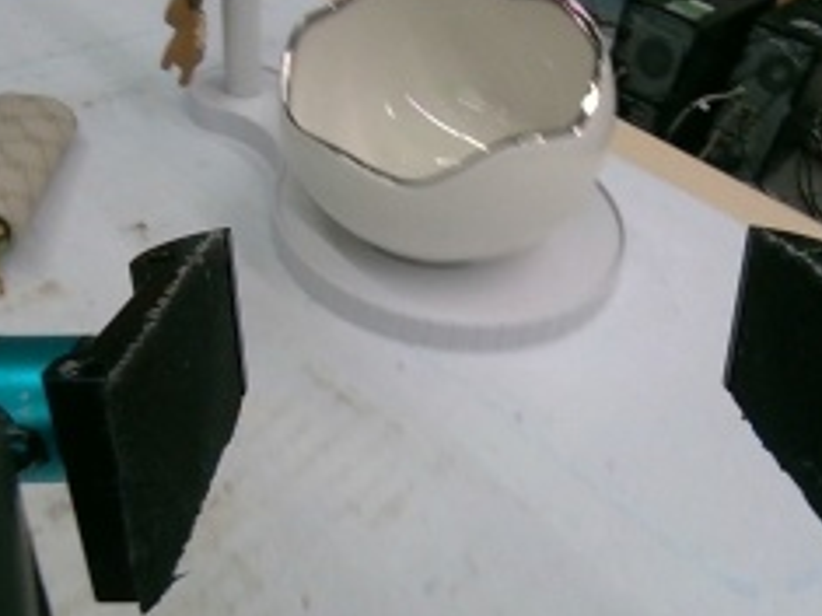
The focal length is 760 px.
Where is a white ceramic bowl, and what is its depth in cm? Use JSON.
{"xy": [445, 103], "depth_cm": 35.3}
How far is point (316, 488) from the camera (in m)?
0.250
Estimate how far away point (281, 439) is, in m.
0.262
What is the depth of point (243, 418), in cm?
26.7
